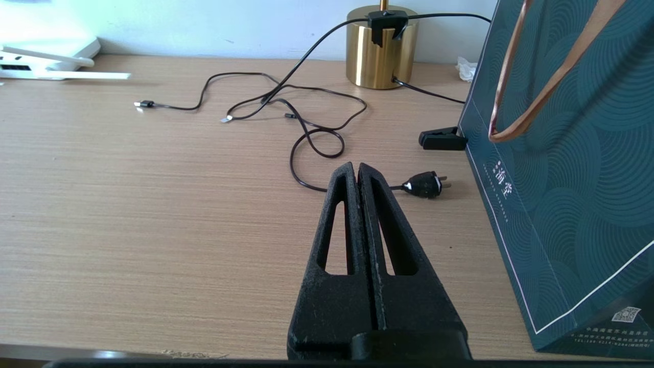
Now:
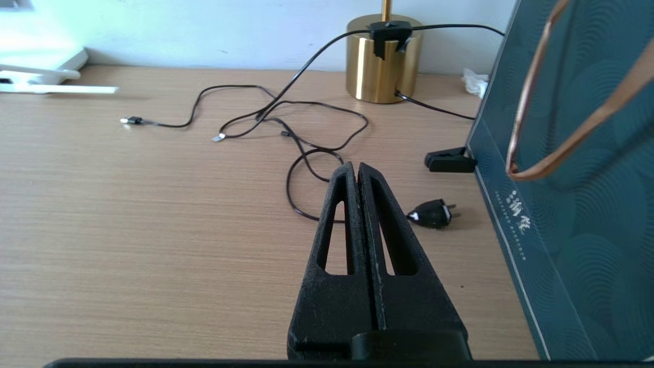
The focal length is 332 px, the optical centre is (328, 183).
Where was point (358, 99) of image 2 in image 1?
[358, 85]
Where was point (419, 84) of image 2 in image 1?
[415, 71]
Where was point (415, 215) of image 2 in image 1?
[408, 185]
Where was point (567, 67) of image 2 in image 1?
[542, 43]
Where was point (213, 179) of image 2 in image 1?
[222, 155]
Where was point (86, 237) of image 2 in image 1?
[106, 205]
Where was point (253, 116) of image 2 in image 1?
[259, 100]
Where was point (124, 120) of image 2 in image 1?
[137, 104]
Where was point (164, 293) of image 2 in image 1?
[179, 252]
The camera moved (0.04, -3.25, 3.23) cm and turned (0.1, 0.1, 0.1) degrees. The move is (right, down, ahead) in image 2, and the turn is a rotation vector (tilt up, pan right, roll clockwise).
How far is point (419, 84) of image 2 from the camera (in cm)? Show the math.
Same point in image 1: (415, 71)
Lens distortion: small
With the camera's turn undone = (415, 71) rotated by (-0.1, -0.1, -0.1) degrees = (414, 72)
Shift in y = 72 - 84 = -12 px
Pixels from centre = 72 - 183 = -111 px
Depth = (focal length * move down - pixels from centre * move ahead) / shift = (332 * (-3.25) - (-111) * 3.23) / (-12) = (-1079 - (-358.53)) / (-12) = -720.47 / (-12) = 60.0 cm
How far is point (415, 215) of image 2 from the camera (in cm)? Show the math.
Same point in image 1: (408, 185)
Lens distortion: small
With the camera's turn undone = (408, 185) rotated by (-0.1, -0.1, -0.1) degrees = (407, 185)
Shift in y = 185 - 215 = -30 px
Pixels from centre = 185 - 183 = 2 px
Depth = (focal length * move down - pixels from centre * move ahead) / shift = (332 * (-3.25) - 2 * 3.23) / (-30) = (-1079 - 6.46) / (-30) = -1085.46 / (-30) = 36.2 cm
